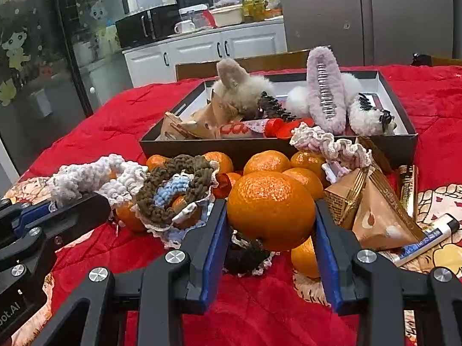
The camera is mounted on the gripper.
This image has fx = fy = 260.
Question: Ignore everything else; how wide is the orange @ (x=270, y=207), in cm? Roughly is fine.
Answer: About 4 centimeters.

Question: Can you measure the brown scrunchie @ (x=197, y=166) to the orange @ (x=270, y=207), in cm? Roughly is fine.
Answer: About 12 centimeters.

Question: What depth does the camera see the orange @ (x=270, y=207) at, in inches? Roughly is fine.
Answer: About 4 inches.

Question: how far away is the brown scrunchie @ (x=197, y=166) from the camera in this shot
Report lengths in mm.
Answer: About 200 millimeters.

